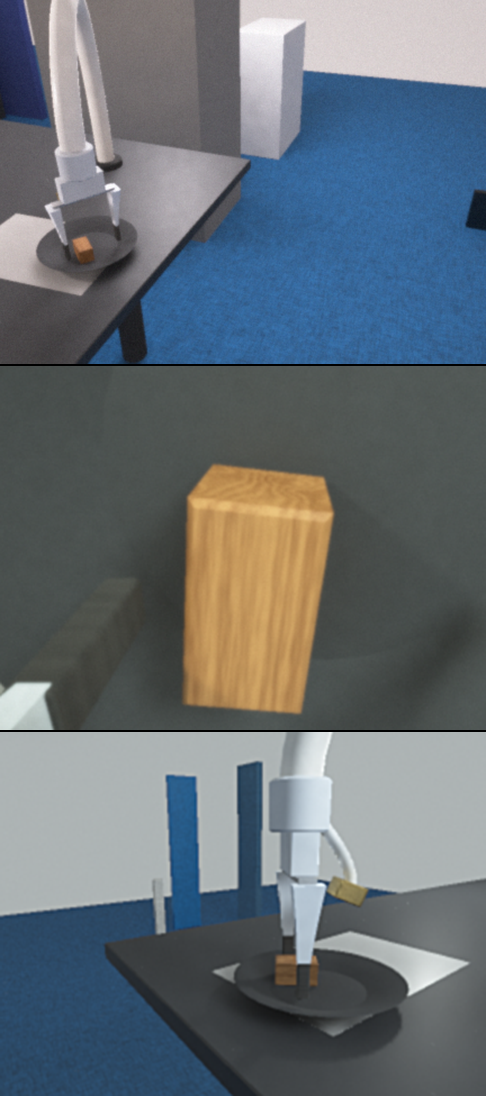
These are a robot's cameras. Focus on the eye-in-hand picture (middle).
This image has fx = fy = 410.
Now determine: the spot at pixel column 444, row 684 or the spot at pixel column 485, row 388, which is farther from the camera? Reply in plain English.
The spot at pixel column 444, row 684, it's more distant.
Now determine: the spot at pixel column 167, row 552 or the spot at pixel column 293, row 384, which is farther from the camera? Reply in plain English.
The spot at pixel column 167, row 552, it's more distant.
Now determine: the block at column 252, row 587 or the spot at pixel column 444, row 612, which is farther from the camera? Reply in plain English.
The spot at pixel column 444, row 612, it's more distant.
For this image, determine the depth of the spot at pixel column 68, row 556. Reply in plain English.
11.9 centimetres or so.
What's the depth to the spot at pixel column 26, row 461? Reply in plain English.
The spot at pixel column 26, row 461 sits about 10.8 centimetres away.
